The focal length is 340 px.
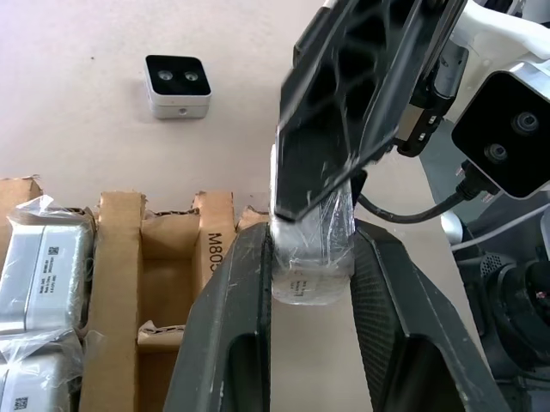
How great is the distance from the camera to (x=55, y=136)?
0.195 metres

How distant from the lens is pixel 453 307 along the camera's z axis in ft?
0.207

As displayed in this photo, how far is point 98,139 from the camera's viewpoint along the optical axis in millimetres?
204

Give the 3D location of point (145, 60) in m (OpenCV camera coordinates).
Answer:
(-0.087, -0.100, 0.224)

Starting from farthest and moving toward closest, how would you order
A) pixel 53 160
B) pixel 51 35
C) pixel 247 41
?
pixel 247 41
pixel 51 35
pixel 53 160

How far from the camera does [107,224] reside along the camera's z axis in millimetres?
146

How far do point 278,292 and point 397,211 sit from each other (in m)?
0.183

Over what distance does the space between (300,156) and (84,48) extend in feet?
0.776

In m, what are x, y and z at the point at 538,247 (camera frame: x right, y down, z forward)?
(0.285, 0.042, 0.362)

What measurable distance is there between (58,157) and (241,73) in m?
0.156

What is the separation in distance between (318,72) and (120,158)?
16.6 cm

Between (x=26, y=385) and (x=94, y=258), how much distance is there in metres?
0.049

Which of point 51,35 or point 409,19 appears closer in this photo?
point 409,19

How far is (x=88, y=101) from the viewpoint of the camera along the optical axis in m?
0.216

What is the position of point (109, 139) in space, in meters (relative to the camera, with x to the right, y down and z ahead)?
(-0.102, -0.043, 0.207)

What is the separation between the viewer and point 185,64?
23.4 centimetres

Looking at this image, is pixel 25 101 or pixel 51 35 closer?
pixel 25 101

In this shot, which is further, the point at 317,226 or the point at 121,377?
the point at 121,377

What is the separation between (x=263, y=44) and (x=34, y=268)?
0.269 m

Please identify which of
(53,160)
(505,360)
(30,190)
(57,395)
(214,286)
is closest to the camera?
(214,286)

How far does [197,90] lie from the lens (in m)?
0.227

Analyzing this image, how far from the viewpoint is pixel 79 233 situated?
12.9 cm

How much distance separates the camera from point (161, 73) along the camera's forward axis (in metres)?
0.224
